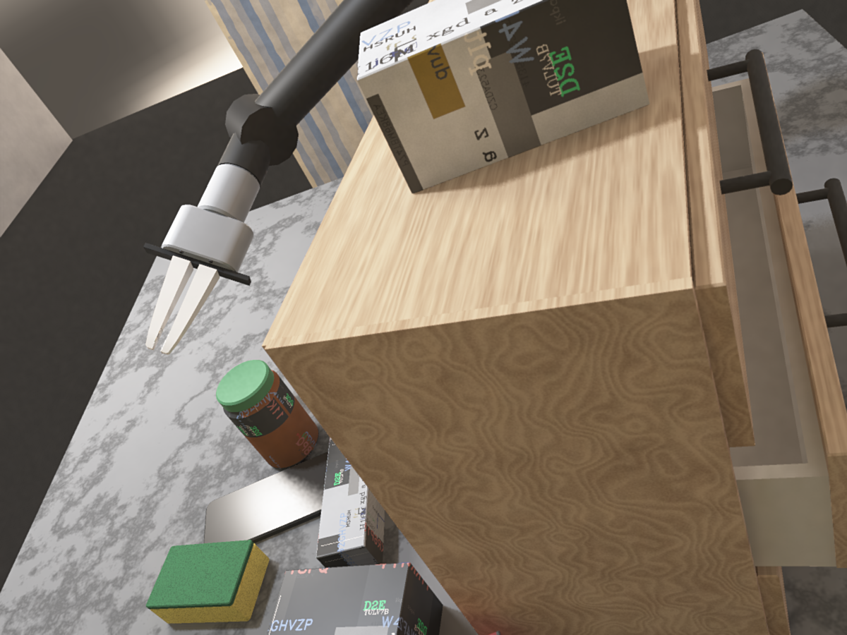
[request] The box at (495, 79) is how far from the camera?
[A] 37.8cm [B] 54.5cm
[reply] A
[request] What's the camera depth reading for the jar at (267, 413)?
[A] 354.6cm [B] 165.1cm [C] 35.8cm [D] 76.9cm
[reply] D
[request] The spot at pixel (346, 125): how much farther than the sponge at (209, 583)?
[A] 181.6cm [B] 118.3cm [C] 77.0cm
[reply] A
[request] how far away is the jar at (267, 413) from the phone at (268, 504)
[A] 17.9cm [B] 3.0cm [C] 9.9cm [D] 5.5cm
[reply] C
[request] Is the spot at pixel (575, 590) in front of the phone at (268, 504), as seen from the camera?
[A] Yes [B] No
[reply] A
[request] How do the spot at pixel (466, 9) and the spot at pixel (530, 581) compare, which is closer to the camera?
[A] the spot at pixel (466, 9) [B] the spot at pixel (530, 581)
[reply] A
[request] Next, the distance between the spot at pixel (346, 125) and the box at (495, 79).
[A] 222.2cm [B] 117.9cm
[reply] A
